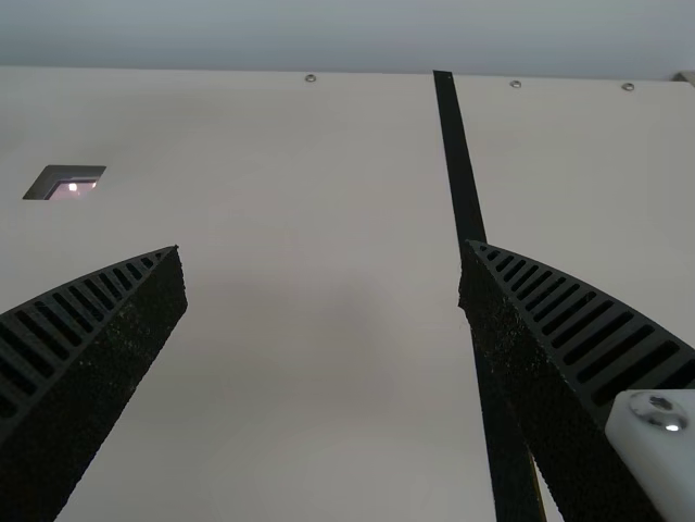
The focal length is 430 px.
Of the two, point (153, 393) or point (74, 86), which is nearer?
point (153, 393)

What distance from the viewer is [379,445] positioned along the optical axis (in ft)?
0.877

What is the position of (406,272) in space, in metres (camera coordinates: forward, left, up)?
(0.352, -0.048, -0.010)

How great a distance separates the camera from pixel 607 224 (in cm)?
38.8

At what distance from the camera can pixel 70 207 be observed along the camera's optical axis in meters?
0.394

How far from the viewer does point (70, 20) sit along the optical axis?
54.9 centimetres

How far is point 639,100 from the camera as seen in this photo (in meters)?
0.515

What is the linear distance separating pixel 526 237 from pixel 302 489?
0.273m

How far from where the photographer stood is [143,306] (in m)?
0.103

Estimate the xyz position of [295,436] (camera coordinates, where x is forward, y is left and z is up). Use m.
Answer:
(0.270, 0.033, -0.112)

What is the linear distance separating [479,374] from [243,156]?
0.312 metres

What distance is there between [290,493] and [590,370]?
0.225 meters

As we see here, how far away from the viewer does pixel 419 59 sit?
57.6 cm

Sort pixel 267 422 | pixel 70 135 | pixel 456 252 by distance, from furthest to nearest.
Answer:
pixel 70 135
pixel 456 252
pixel 267 422

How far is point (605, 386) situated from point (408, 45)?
58.1 centimetres

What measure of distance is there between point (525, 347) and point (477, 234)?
30.4 cm

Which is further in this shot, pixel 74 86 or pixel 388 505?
pixel 74 86

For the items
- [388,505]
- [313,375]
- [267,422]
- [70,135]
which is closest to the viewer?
[388,505]

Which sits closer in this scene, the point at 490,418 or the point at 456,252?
the point at 490,418

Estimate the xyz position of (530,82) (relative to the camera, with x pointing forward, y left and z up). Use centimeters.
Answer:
(53.7, -23.1, 22.6)

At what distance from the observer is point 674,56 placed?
56.0 cm

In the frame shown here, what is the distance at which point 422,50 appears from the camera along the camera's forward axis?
1.862ft

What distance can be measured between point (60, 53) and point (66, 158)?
9.77 inches
